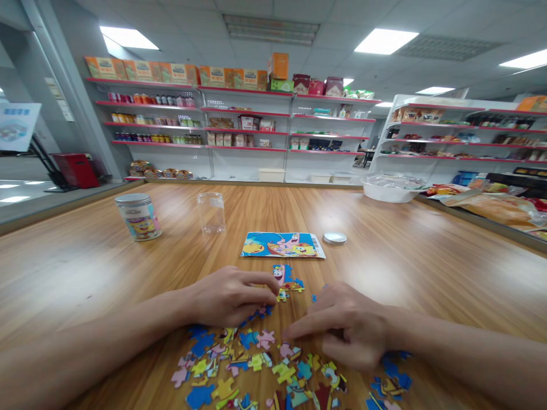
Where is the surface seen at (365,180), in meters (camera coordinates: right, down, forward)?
(0.400, -0.143, 0.751)

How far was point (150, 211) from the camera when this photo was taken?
0.376 metres

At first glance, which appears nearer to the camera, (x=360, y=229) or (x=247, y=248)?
(x=247, y=248)

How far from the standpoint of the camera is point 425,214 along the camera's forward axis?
0.579 m

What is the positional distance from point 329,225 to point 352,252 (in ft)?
0.419

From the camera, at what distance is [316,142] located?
2.700 meters

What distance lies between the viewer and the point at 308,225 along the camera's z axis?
48.2 cm

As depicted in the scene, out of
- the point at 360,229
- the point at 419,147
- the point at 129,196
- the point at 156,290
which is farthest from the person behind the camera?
the point at 419,147

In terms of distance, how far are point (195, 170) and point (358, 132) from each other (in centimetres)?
292.5

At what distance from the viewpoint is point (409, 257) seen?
14.10 inches

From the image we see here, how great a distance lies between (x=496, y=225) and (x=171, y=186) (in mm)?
1171

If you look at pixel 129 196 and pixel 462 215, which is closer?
pixel 129 196

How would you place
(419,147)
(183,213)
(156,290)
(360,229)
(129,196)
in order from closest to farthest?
(156,290), (129,196), (360,229), (183,213), (419,147)

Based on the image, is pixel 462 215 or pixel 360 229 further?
pixel 462 215

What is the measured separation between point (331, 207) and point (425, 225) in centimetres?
27.5

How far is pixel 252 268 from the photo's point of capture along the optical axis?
32.0 centimetres

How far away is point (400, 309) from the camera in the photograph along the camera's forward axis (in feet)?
0.691

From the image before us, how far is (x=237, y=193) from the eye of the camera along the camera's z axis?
0.735m

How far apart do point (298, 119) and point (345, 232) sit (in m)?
2.721

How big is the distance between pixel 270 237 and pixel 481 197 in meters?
0.805

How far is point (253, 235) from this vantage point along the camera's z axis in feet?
1.397

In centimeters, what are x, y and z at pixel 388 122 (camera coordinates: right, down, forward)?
(174.8, -165.3, 257.8)

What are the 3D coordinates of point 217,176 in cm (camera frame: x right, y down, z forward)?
(-94.9, -63.5, 305.3)
